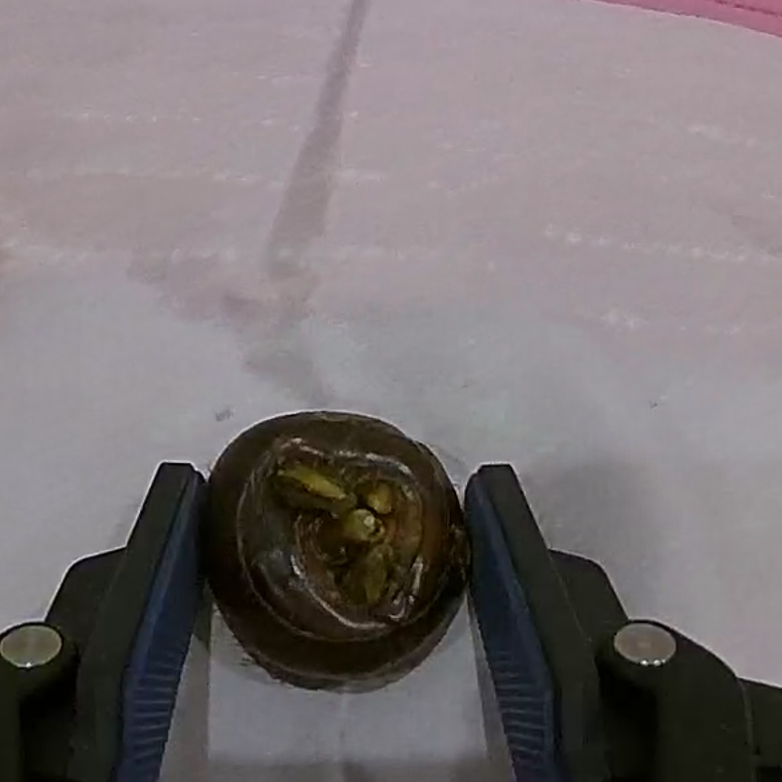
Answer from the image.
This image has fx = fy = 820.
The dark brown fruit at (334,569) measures 0.033 metres across.
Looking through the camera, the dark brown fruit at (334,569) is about 0.094 metres away.
